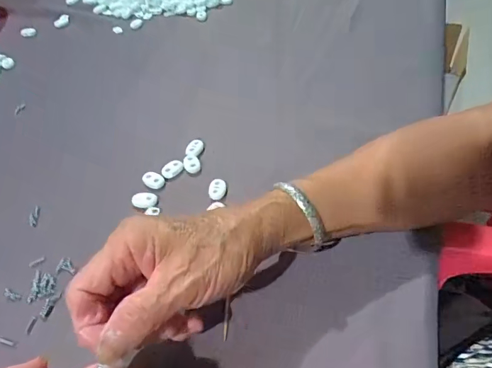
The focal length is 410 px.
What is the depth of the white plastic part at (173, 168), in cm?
38.8
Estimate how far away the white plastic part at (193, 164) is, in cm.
39.3
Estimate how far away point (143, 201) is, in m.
0.359
